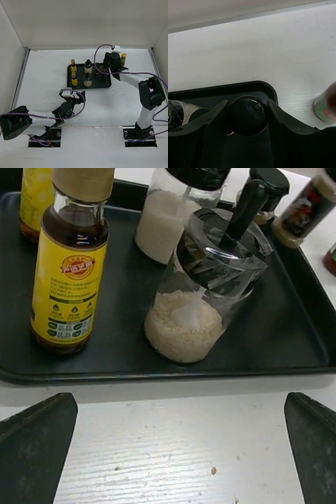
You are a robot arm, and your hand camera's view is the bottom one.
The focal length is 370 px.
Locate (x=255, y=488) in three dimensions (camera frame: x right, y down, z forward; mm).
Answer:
(65, 114, 265)

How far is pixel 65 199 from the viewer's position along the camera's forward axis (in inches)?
7.55

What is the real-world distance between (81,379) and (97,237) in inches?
3.74

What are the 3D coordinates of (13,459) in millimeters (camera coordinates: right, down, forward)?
(-42, 34, 100)

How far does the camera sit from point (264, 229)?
1.558 ft

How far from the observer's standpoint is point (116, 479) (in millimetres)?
239

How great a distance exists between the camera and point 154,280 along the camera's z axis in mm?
363

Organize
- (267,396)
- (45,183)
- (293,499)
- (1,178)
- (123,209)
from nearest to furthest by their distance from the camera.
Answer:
1. (293,499)
2. (45,183)
3. (267,396)
4. (1,178)
5. (123,209)

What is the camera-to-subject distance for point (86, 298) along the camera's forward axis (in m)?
0.242

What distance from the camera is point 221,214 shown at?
26.0 cm

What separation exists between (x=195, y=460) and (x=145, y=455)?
38 mm

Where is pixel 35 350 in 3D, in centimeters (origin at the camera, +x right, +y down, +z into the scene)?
(-9.7, 1.1, 27.7)

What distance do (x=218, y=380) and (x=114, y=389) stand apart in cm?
9.1

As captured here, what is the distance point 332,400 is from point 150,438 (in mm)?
191

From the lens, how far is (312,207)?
14.45 inches

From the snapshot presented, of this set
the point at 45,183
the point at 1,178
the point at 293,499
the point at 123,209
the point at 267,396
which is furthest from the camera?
the point at 123,209

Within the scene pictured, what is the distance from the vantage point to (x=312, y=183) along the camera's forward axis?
14.12 inches

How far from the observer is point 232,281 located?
242 mm

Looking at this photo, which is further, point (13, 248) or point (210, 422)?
point (13, 248)

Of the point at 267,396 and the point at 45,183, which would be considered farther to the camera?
the point at 267,396

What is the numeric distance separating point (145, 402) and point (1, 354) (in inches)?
4.25

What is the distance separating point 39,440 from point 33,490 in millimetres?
15

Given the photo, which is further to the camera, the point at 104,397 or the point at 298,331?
the point at 298,331
